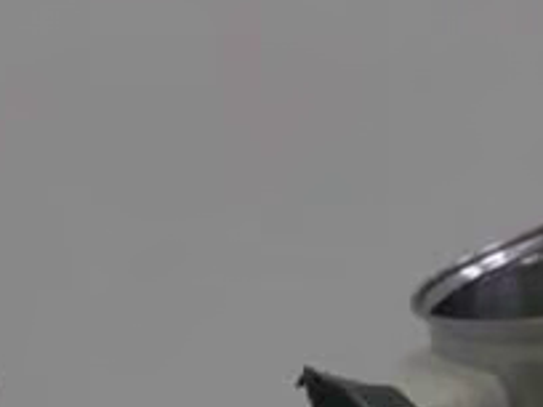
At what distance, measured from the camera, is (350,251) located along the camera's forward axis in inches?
29.44

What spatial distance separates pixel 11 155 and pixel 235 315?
22.3 centimetres

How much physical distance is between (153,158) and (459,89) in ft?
0.831

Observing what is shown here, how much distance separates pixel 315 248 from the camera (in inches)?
29.17

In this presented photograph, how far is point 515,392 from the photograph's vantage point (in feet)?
1.143

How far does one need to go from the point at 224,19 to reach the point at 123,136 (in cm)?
12.6

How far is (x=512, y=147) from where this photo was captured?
2.482ft

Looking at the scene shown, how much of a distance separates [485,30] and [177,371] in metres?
0.370

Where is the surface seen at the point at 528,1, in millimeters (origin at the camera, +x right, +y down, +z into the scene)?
(199, -162, 750)

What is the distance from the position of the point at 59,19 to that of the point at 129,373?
0.291 meters

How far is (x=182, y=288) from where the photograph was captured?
714mm

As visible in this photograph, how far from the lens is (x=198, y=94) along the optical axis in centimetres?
71.3

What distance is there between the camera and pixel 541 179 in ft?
2.501

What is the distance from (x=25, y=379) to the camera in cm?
68.5

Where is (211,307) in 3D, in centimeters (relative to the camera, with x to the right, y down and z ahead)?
(-5.1, 8.4, 72.0)

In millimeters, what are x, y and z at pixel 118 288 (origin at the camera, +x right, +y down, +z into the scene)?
(-125, 69, 701)

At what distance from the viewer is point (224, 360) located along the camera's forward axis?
28.50 inches
